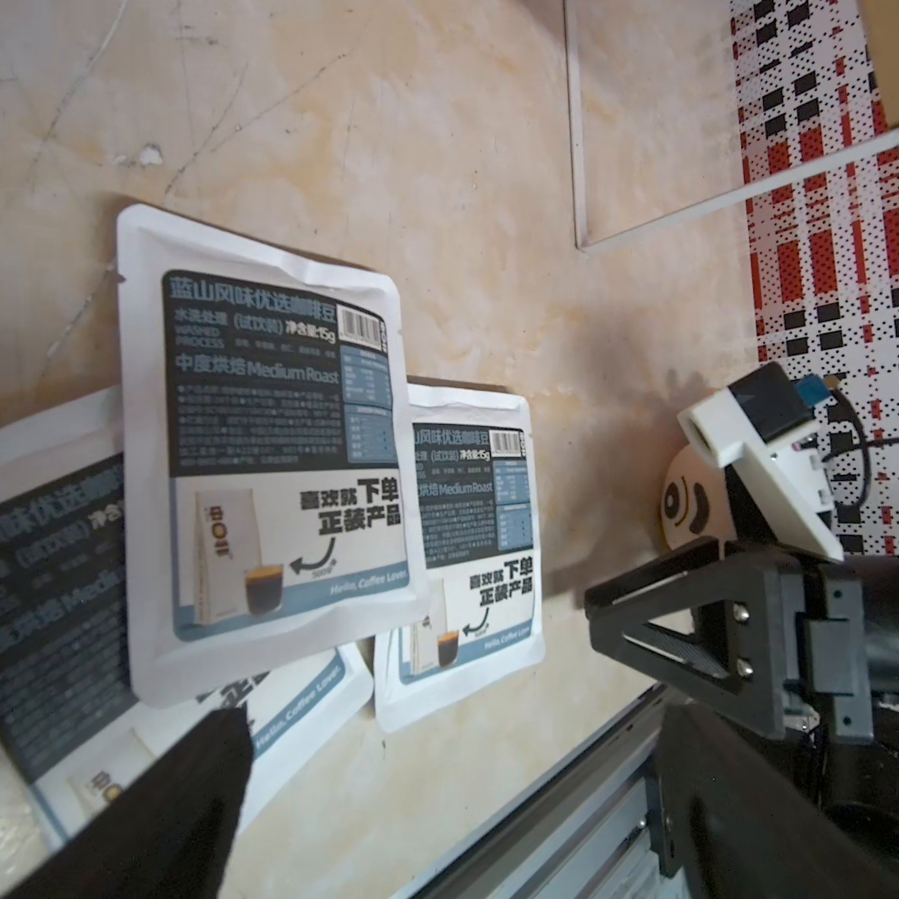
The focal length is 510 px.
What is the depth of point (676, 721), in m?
0.09
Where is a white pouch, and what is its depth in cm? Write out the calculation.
Position in the image: (276, 561)
Edges: (266, 245), (278, 663)
Apparent size = √((278 - 266)² + (663 - 245)²) = 418 px
Real size ≈ 12.2 cm
Distance = focal length · real size / apparent size = 510 · 12.2 / 418 = 14.9 cm
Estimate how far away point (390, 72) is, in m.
0.22
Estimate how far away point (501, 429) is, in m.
0.24
